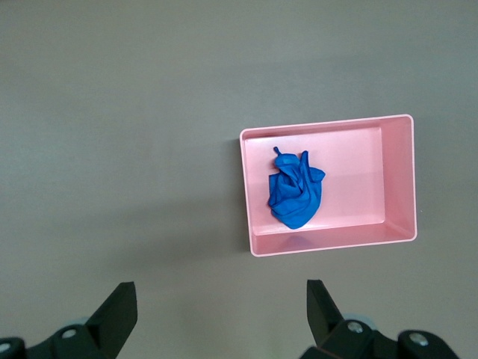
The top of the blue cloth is 4.7 cm above the table.
